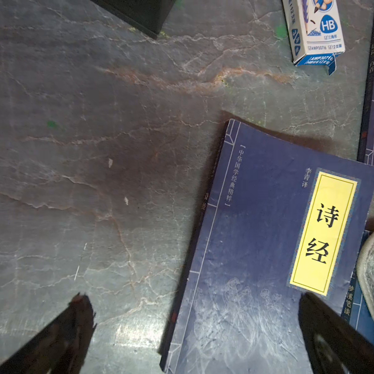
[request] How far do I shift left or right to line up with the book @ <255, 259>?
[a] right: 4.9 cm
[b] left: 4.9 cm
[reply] a
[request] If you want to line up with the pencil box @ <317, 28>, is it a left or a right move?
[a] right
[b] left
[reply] a
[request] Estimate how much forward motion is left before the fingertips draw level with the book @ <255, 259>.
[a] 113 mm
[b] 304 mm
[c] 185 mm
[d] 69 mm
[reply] d
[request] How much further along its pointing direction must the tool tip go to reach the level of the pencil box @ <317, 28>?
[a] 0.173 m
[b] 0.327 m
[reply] a
